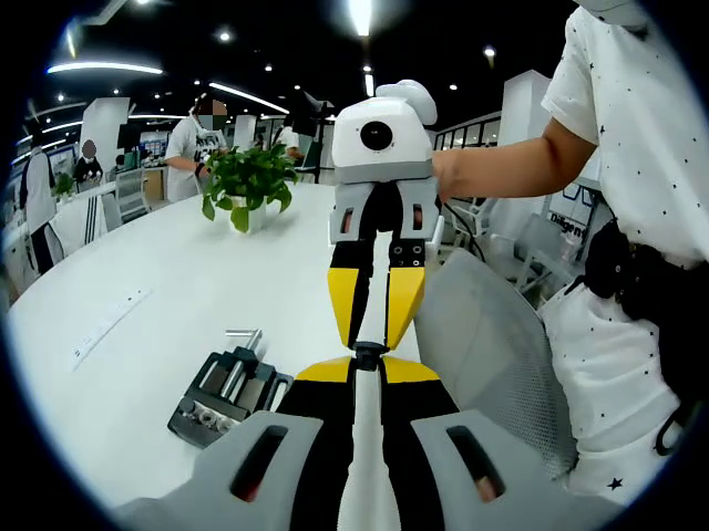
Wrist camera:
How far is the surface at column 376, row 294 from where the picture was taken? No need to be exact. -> Approx. 52cm.
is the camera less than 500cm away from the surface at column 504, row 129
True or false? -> True.
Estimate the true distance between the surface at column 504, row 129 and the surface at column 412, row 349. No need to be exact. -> Approx. 417cm.
